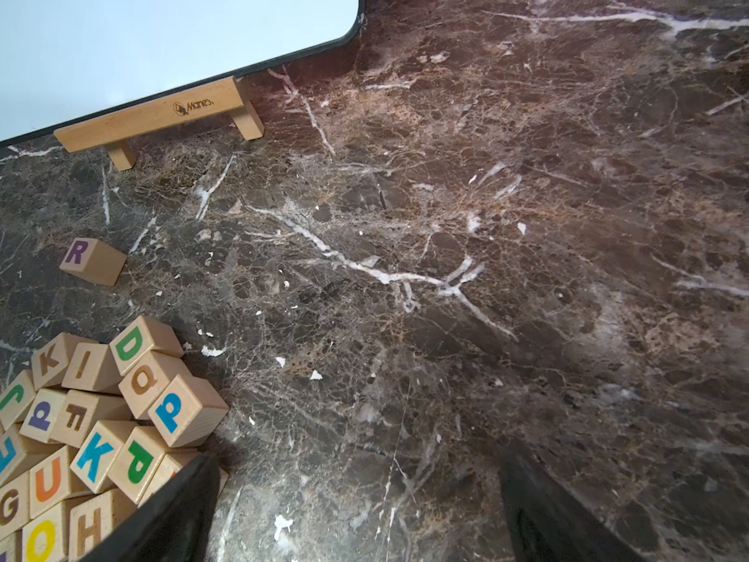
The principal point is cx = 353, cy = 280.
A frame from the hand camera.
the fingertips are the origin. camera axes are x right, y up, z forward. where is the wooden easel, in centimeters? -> (-11.1, 19.7, 16.3)
